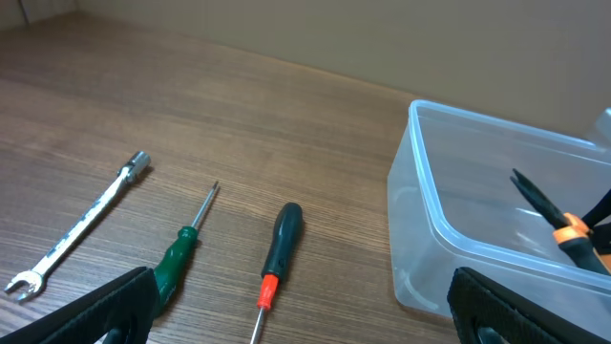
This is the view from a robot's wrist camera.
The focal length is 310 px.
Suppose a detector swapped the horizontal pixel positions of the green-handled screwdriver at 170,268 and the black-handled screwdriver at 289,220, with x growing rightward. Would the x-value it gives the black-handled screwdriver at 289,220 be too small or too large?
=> Too small
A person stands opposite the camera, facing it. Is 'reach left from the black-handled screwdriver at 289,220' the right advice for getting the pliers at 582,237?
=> Yes
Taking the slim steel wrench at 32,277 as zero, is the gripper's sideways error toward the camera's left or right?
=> Right
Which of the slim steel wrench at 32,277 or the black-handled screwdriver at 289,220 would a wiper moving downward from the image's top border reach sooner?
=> The black-handled screwdriver
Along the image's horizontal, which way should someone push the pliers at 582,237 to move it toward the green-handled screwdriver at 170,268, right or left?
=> Left
